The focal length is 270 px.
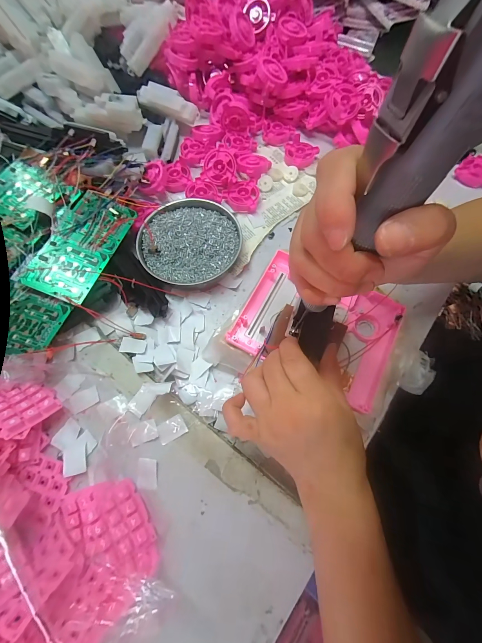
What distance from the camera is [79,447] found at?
0.899ft

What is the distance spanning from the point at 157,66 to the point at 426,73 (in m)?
0.54

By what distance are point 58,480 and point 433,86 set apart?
1.246 ft

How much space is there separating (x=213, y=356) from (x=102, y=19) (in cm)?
58.1

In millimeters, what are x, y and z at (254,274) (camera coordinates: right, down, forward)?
(18, -64, 365)

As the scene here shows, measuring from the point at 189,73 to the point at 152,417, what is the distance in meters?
0.53

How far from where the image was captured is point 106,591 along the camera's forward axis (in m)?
0.22

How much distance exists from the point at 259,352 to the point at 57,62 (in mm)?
536

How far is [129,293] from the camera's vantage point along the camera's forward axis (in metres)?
0.33

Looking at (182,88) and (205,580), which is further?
(182,88)

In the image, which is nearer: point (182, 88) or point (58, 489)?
point (58, 489)

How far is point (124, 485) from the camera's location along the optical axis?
0.835ft

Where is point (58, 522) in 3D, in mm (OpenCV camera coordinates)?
(-168, 186, 247)

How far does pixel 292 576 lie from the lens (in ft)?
0.80

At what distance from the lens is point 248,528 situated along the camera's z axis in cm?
25.8

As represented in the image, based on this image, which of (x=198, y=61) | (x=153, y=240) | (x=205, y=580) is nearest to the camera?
(x=205, y=580)

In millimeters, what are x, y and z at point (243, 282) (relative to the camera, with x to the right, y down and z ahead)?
(3, -52, 360)

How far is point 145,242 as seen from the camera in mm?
358

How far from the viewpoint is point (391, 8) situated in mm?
509

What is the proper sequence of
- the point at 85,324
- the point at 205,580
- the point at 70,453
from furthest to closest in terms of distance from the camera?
the point at 85,324, the point at 70,453, the point at 205,580

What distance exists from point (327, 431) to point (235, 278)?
0.22 m

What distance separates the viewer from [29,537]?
24.6cm

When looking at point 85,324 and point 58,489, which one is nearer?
point 58,489
